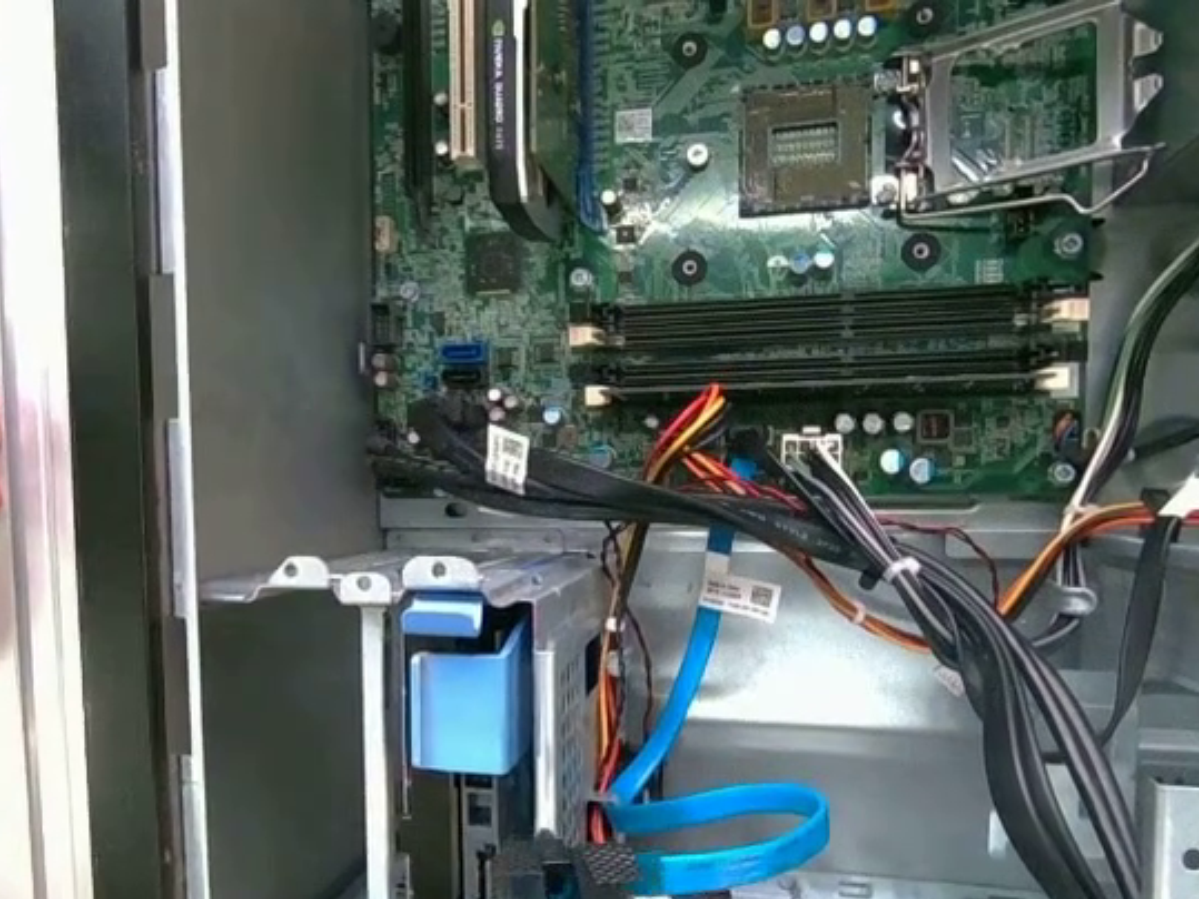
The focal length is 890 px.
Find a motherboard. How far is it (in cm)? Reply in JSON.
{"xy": [646, 201], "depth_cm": 31.2}
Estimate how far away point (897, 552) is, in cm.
23.7
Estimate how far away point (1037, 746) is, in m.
0.204
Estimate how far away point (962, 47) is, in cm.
27.0
